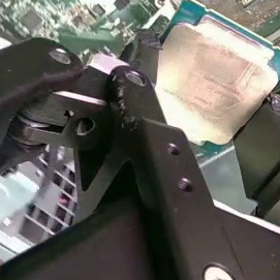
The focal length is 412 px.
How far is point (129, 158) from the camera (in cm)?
8.8
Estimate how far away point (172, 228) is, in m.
0.07
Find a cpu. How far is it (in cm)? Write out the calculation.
Location: (221, 74)
Edges: (159, 48), (257, 107)
Span in pixels = √((257 − 159)² + (107 − 48)²) = 114 px
True span ≈ 4.2 cm
Distance = focal length × true span ÷ span in pixels = 412 × 4.2 ÷ 114 = 15.2 cm
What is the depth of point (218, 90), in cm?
14.6
